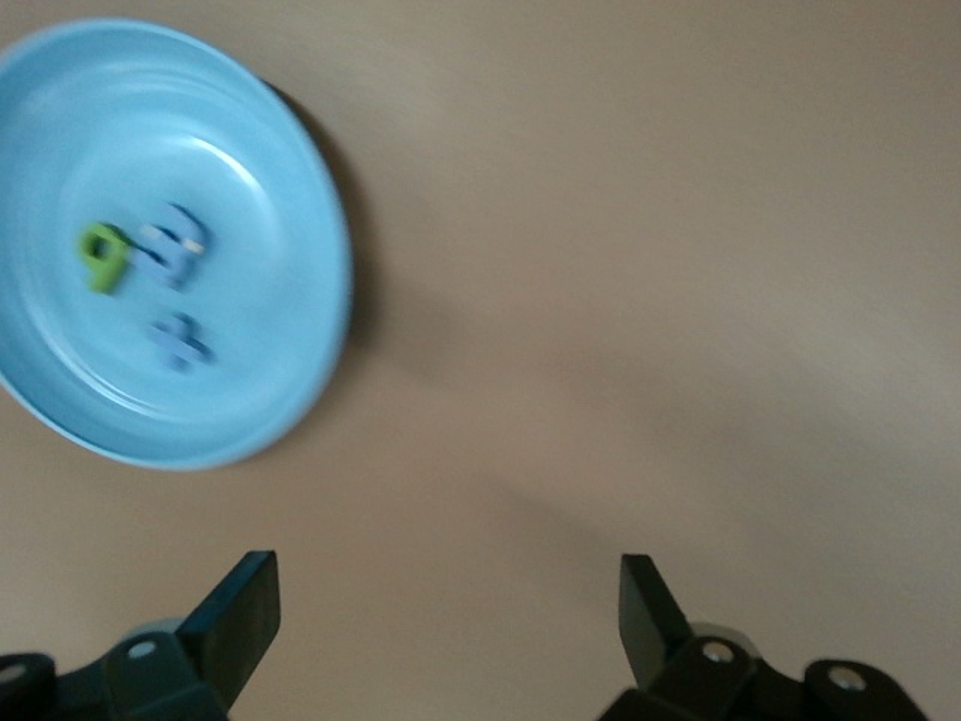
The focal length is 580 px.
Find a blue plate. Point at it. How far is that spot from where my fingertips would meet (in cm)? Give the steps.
Where the fingertips would meet: at (448, 587), depth ≈ 16.4 cm
Blue plate: at (287, 197), depth ≈ 26.3 cm
Ahead = object depth - fingertip depth = 26.3 - 16.4 = 9.9 cm
Right of the fingertips ≈ -7.9 cm
Down from the fingertips ≈ -13.9 cm
Distance = sqrt(ahead^2 + right^2 + down^2) = sqrt(9.9^2 + (-7.9)^2 + (-13.9)^2) = 18.8 cm
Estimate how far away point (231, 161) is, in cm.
26.6
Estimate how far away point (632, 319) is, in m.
0.27
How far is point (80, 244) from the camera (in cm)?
27.6
